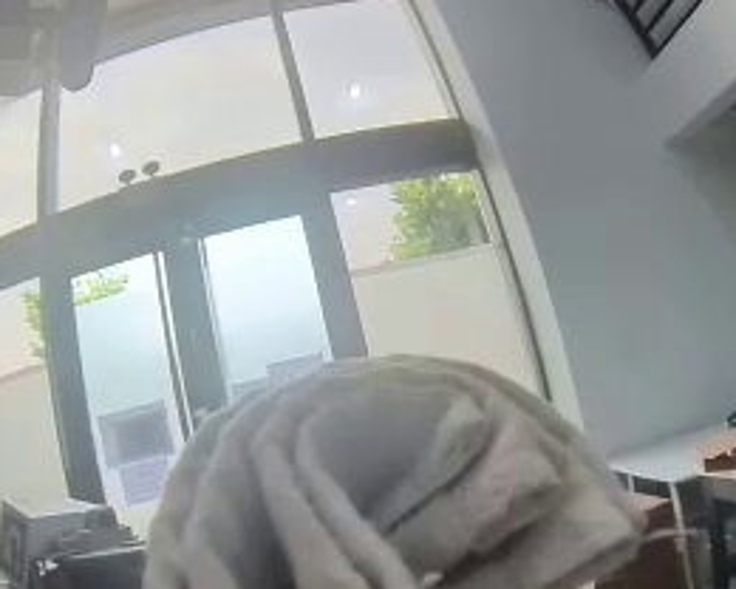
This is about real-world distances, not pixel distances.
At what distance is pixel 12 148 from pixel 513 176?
3.293 meters

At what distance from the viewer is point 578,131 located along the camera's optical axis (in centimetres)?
234.4

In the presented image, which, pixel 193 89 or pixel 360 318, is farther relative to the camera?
pixel 193 89

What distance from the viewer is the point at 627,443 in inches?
72.58

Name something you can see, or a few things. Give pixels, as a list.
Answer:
- roll (349, 581)

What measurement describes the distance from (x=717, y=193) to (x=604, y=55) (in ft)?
3.663

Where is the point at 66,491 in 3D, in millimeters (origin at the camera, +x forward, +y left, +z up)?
(1897, 1709, -1030)

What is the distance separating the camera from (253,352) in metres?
2.190

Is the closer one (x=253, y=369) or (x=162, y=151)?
(x=253, y=369)

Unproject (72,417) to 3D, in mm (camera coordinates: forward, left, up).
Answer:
(1990, 1644, -613)

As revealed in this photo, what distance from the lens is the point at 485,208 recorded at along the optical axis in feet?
8.190

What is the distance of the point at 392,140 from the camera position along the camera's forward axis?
8.393 ft

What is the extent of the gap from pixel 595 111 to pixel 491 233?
0.989 meters

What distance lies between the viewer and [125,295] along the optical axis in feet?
7.349

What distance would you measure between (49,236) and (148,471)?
1.565 metres

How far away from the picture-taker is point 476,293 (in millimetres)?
2377

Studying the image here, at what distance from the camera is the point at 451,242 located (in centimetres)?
246.6
